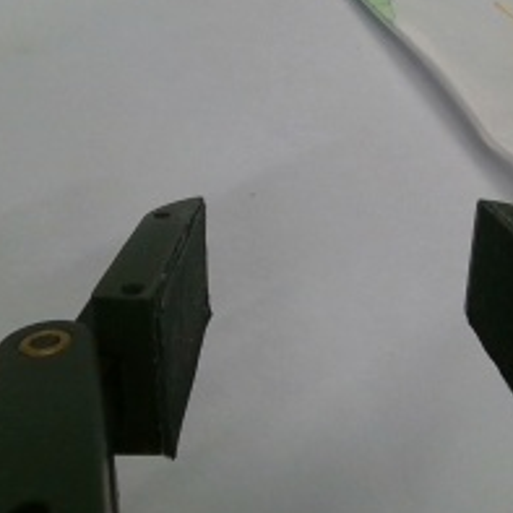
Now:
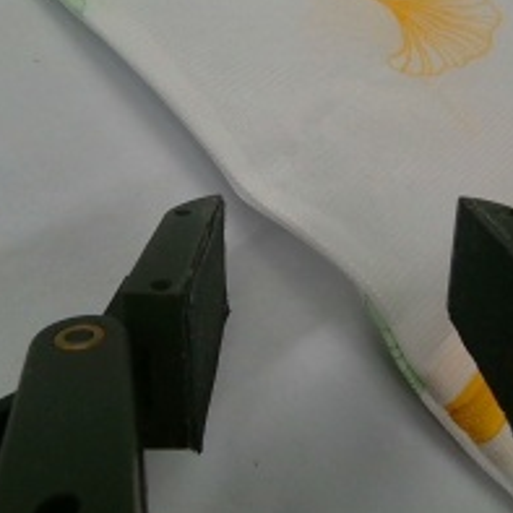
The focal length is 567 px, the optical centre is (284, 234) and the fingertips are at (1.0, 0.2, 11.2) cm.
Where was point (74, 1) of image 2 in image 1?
[387, 14]
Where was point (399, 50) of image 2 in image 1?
out of view
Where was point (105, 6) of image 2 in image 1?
[402, 20]
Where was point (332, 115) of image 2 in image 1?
out of view
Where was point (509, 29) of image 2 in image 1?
out of view
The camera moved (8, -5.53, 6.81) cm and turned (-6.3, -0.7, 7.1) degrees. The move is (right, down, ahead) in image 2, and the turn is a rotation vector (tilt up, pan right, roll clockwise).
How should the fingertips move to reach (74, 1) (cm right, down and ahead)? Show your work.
Match in image 1: (387, 14)
Lens distortion: small
Without the rotation = (387, 14) rotated by (6.3, 0.7, -7.1) degrees = (366, -74)
Parallax in x = 366 - 74 = 292 px
Pixels from centre = 366 - 284 = 82 px
Depth = (focal length * move right - pixels from centre * move ahead) / parallax = (567 * 8 - 82 * 6.81) / 292 = (4536 - 558.42) / 292 = 3977.58 / 292 = 13.6 cm
Right of the camera = (x - centre x) * depth / focal length = (74 - 284) * 13.6 / 567 = -5.0 cm
Down from the camera = (y - centre y) * depth / focal length = (1 - 234) * 13.6 / 567 = -5.6 cm
Offset = (right, down, depth) - fingertips = (-5.0, -5.6, 13.6) - (1.0, 0.2, 11.2) = (-6.0, -5.8, 2.4) cm
Would the fingertips close on that exact spot? no
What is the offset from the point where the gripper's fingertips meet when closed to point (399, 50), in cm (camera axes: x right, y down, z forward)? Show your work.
Match in image 1: out of view, so can't triangulate
Estimated depth ~ 15.5 cm
Right of the camera = (x - centre x) * depth / focal length = (399 - 284) * 15.5 / 567 = 3.1 cm
Down from the camera = (y - centre y) * depth / focal length = (50 - 234) * 15.5 / 567 = -5.0 cm
Offset = (right, down, depth) - fingertips = (3.1, -5.0, 15.5) - (1.0, 0.2, 11.2) = (2.1, -5.2, 4.3) cm
Would the fingertips close on that exact spot? no
